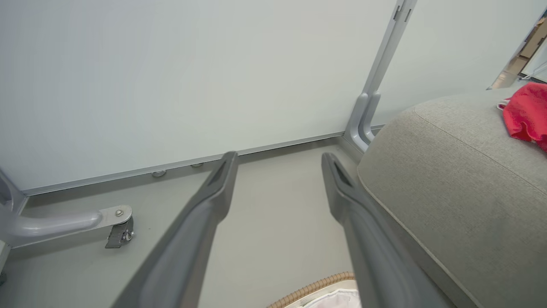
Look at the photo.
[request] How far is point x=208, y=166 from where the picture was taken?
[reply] around 666 millimeters
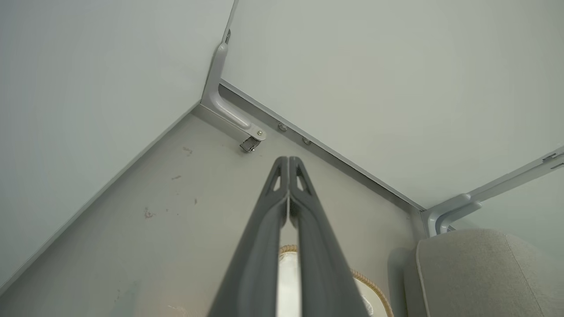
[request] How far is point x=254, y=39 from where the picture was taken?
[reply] around 567 millimeters
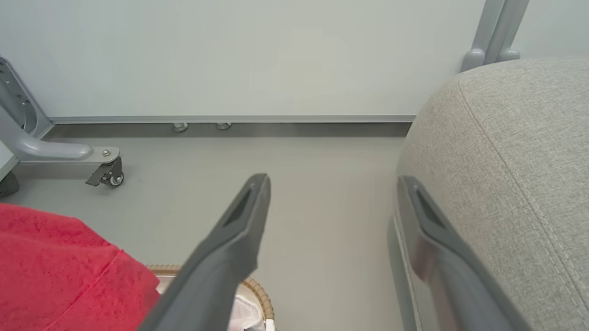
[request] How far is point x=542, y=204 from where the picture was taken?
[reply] around 209 millimeters
